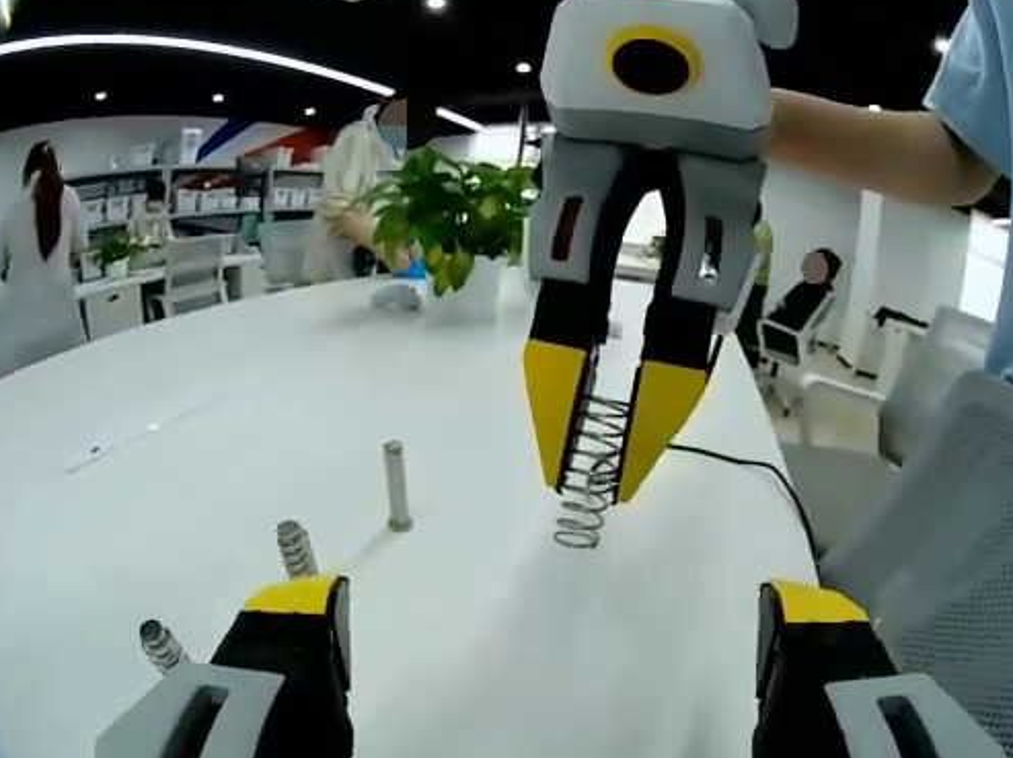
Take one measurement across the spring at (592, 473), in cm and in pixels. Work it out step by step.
Physical size ≈ 1.7 cm
Opposite edges: (567, 468), (617, 478)
Size in pixels = sqrt((617 - 567)^2 + (478 - 468)^2) = 51 px
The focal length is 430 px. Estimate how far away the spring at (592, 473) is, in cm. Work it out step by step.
Depth = focal length * physical size / size in pixels = 430 * 1.7 / 51 = 14.3 cm
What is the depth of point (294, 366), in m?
0.491
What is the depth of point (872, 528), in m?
0.211
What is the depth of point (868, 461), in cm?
96.7
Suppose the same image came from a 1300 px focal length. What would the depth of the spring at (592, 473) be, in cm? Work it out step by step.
Depth = focal length * physical size / size in pixels = 1300 * 1.7 / 51 = 43.3 cm
